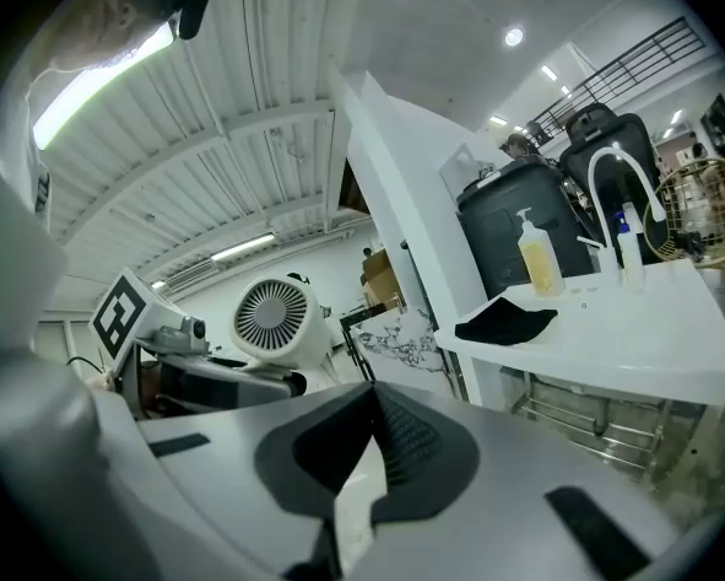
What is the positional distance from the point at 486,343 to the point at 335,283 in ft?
12.305

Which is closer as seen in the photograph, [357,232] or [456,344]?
[456,344]

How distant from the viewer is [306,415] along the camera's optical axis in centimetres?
6.8

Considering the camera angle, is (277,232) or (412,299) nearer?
(412,299)

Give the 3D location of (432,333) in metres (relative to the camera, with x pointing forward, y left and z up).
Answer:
(1.135, -0.452, -0.280)

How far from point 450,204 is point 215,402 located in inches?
45.13

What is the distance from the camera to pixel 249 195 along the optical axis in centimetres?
239.1

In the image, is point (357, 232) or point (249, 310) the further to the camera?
point (357, 232)

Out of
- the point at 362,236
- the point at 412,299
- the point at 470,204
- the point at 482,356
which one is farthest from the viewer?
the point at 362,236

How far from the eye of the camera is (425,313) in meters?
1.138

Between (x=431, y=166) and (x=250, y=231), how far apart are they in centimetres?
327.0

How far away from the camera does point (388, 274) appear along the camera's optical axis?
206.3 cm

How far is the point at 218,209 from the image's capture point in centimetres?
231.5

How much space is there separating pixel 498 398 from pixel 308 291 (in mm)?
1254

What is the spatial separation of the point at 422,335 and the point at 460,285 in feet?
1.378

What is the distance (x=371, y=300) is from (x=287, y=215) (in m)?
2.194

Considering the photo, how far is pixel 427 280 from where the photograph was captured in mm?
1009

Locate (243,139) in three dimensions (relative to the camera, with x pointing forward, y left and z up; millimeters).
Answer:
(1464, 1271, 1575)

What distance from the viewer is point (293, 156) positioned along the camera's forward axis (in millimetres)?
2015

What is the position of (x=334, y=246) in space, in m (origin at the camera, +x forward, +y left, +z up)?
(4.197, 0.653, 1.015)

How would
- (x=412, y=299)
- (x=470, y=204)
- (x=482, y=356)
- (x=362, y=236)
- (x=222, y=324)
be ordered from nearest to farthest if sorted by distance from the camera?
(x=482, y=356) → (x=470, y=204) → (x=412, y=299) → (x=222, y=324) → (x=362, y=236)

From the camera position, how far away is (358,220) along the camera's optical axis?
416.6 cm

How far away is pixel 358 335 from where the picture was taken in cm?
105.5
